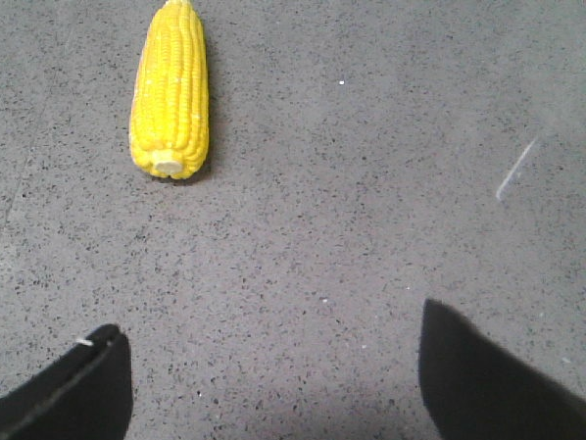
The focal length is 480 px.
Left of the end effector or right of it, where's the corn? Use a full sentence. To line up with the corn, the gripper must shift left.
How far forward is the corn, measured from the fingertips along where the gripper points (m)? Use a full sentence. The along-axis distance from the fingertips to the corn works out to 0.229m.
Estimate the vertical offset, in the tool frame, from the end-effector axis to the corn. (in m) Use a full sentence. From the hand camera's perspective, the corn is offset from the gripper centerline by 0.041m up.
